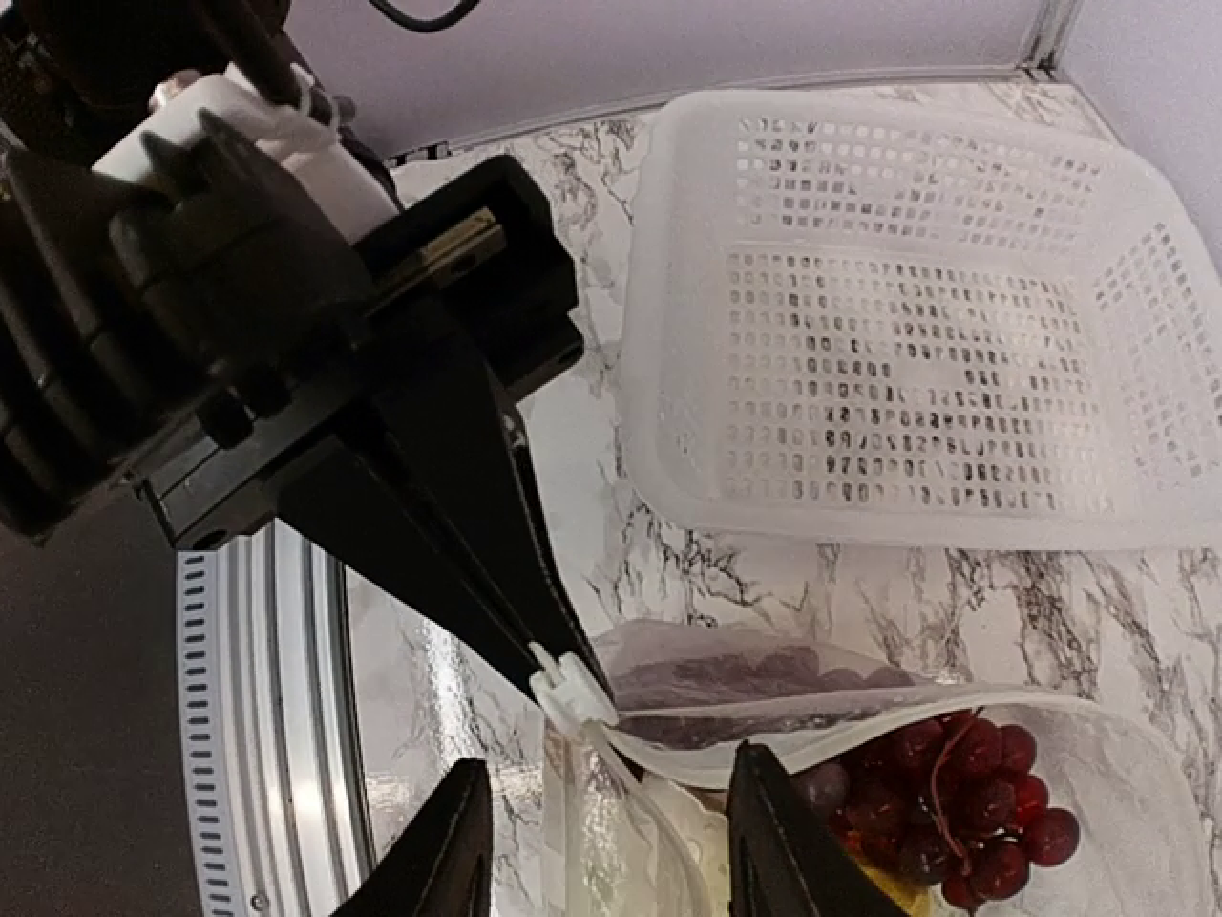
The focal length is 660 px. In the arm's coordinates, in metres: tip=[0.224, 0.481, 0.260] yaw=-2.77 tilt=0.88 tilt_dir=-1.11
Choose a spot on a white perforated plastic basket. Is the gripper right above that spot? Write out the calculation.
White perforated plastic basket: pixel (919, 325)
Where the gripper would land: (652, 746)
Offset right in the picture ≈ 0.185 m
Offset up in the picture ≈ 0.239 m
Picture right, in the arm's axes = (cos(yaw), sin(yaw)) = (cos(-2.77), sin(-2.77)) = (-0.932, -0.363)
Picture up, in the arm's axes = (-sin(yaw), cos(yaw)) = (0.363, -0.932)
Move = offset right × picture right + offset up × picture up = 0.185 × (-0.932, -0.363) + 0.239 × (0.363, -0.932) = (-0.086, -0.290) m
Target = tip + move = (0.224, 0.481) + (-0.086, -0.290) = (0.138, 0.191) m
Length of the move = √((-0.086)² + (-0.290)²) = 0.302 m
Lined up (within 0.02 m)? 0.302 ≥ 0.02, so no
